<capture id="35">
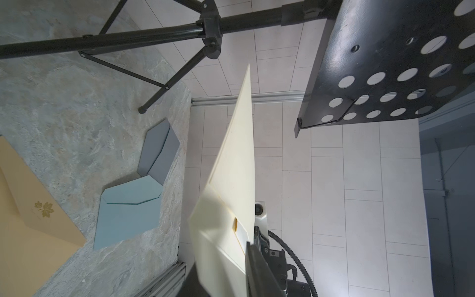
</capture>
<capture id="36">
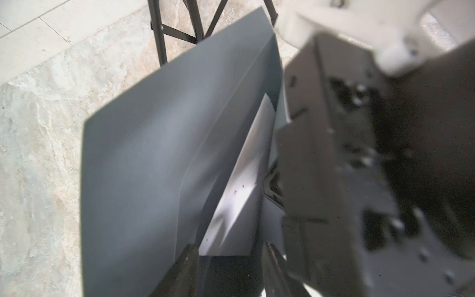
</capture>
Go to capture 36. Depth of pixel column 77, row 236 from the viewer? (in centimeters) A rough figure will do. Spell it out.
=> thirty-two centimetres
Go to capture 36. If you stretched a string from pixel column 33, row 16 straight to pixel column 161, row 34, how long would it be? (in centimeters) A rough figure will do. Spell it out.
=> thirty-seven centimetres
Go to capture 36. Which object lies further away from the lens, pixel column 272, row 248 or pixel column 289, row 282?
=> pixel column 272, row 248
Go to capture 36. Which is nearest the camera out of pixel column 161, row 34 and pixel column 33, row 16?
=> pixel column 161, row 34
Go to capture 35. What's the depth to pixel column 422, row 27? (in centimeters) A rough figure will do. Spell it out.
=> nineteen centimetres
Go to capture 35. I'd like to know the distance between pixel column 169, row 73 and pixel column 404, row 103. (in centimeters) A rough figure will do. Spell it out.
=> sixty-five centimetres
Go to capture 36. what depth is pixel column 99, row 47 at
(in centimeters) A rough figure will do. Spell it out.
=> thirty-eight centimetres
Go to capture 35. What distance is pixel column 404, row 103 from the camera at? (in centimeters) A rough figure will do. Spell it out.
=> thirty centimetres
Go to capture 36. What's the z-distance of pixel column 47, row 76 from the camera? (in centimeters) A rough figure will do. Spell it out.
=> thirty-seven centimetres
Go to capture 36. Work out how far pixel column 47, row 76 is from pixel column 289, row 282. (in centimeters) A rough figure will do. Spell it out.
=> fifty-seven centimetres
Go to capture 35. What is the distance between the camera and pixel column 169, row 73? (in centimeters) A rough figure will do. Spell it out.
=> sixty-one centimetres
